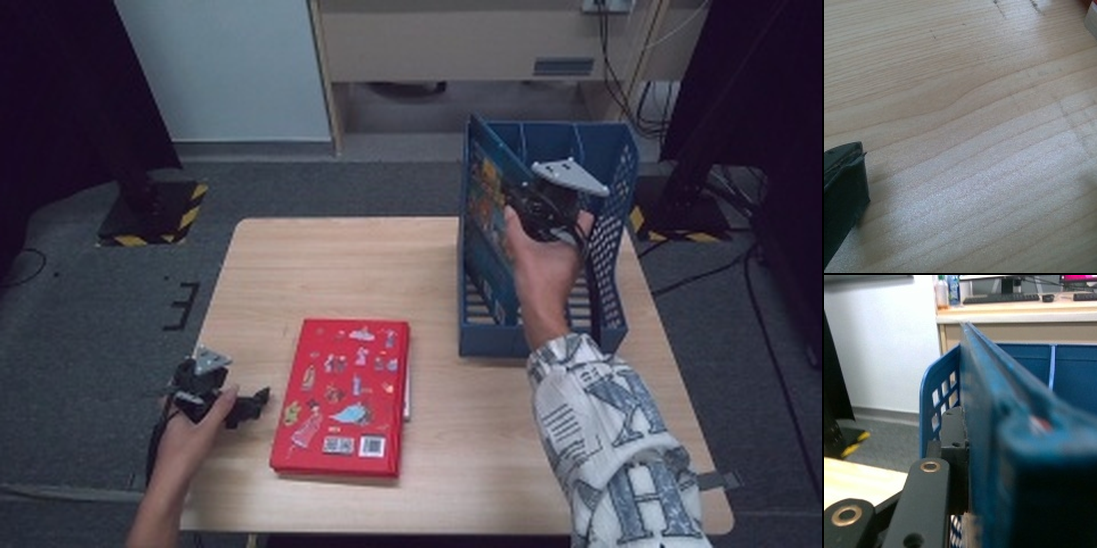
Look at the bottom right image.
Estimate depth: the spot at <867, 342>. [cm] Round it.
Estimated at 152 cm.
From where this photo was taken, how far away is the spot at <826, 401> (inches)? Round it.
58 in from the camera.
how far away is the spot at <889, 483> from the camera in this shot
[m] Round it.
The camera is 0.45 m from the spot at <889, 483>.
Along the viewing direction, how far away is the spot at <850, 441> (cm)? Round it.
The spot at <850, 441> sits about 158 cm away.
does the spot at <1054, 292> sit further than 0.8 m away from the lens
Yes
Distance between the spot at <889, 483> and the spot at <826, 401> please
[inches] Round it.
It comes to 48 in.
